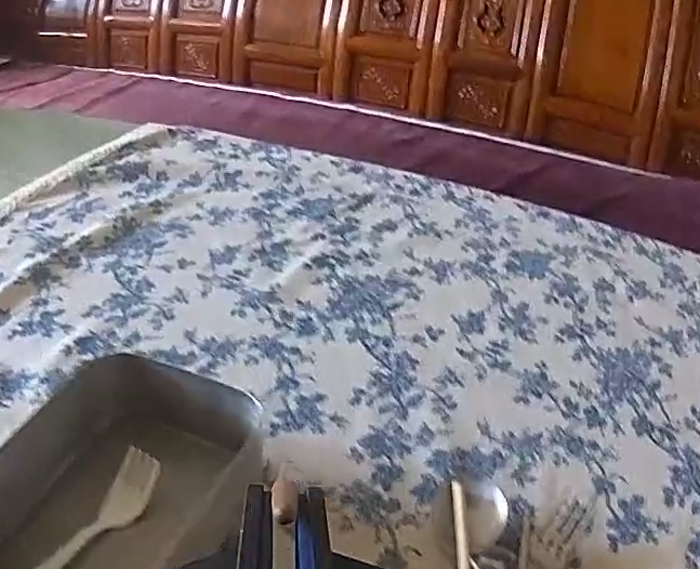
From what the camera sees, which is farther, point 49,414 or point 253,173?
point 253,173

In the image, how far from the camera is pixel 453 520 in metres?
0.354

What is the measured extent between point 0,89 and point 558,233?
1.419 m

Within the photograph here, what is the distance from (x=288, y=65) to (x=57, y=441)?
1.305m

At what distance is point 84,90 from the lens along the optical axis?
4.842 feet

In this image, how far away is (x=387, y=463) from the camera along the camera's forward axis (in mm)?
413

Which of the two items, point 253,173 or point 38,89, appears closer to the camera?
point 253,173

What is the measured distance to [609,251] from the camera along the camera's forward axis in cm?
70.4

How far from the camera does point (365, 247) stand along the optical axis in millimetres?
655

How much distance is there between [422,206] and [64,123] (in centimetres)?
57.3

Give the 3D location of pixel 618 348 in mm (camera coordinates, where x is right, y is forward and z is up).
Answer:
(234, 546, -52)

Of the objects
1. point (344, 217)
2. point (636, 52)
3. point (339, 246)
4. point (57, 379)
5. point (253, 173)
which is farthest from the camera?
point (636, 52)

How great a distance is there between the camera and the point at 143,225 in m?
0.658

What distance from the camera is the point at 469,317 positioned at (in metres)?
0.566

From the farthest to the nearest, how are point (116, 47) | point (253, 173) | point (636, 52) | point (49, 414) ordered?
1. point (116, 47)
2. point (636, 52)
3. point (253, 173)
4. point (49, 414)

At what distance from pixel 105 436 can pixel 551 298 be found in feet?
1.345

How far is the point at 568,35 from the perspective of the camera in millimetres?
1280

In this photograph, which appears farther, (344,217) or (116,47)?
(116,47)

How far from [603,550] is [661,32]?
3.897 ft

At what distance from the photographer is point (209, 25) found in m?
1.560

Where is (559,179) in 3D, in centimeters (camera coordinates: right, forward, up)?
(38.3, 116.7, 19.5)

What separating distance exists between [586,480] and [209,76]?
1.446 meters

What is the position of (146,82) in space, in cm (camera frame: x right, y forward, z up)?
(-49.0, 154.2, 50.6)
